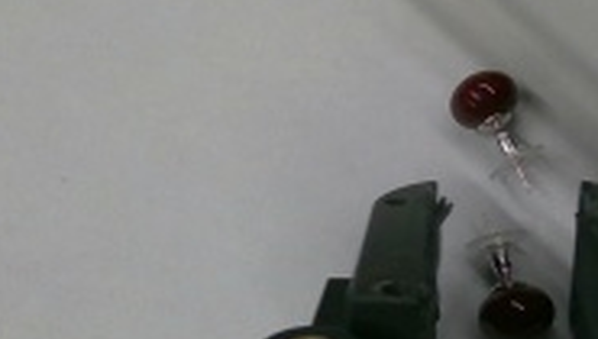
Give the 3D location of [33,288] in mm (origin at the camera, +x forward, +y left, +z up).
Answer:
(131, 45, -21)

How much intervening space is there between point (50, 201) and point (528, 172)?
85 millimetres

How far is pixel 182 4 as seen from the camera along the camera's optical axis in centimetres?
14.0

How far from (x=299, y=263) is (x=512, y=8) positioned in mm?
58

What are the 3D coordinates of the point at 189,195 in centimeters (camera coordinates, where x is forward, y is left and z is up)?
(12.9, 1.8, -0.5)

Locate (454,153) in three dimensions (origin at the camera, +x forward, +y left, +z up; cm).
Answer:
(11.7, -2.7, 0.3)

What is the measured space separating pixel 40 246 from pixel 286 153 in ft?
0.15

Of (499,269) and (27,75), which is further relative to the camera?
(27,75)

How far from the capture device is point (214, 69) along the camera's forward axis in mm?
134

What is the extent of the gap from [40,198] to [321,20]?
0.196 feet

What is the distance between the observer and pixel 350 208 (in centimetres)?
12.0

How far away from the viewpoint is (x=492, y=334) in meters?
0.11

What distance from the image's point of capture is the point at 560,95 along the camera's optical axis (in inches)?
4.53

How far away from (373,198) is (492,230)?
0.02m

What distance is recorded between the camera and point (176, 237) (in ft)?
0.42

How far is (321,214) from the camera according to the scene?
0.396 ft

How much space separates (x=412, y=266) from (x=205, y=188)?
60 mm

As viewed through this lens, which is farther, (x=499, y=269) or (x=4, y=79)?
(x=4, y=79)

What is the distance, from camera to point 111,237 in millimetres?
130

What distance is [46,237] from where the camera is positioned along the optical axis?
134 mm
